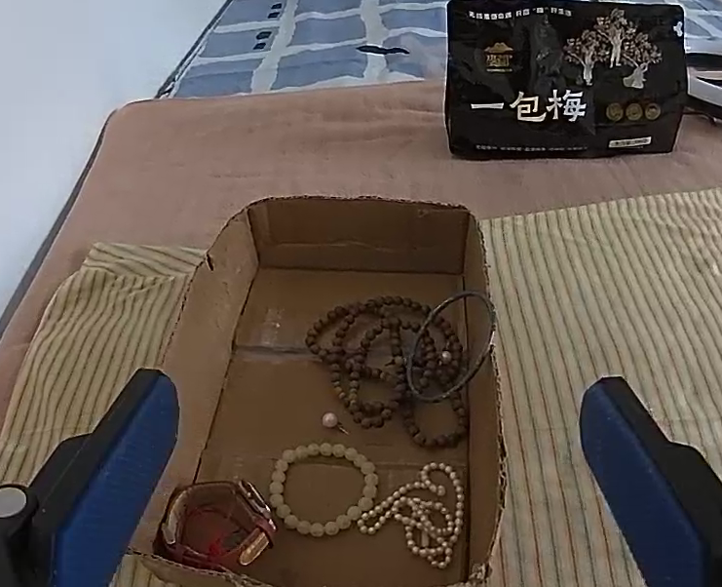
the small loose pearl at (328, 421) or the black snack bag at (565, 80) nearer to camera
small loose pearl
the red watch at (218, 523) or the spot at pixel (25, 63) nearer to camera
red watch at (218, 523)
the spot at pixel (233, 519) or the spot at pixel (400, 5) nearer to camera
spot at pixel (233, 519)
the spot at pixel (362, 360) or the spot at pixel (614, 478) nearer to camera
spot at pixel (614, 478)
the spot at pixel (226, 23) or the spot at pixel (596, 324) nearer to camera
spot at pixel (596, 324)
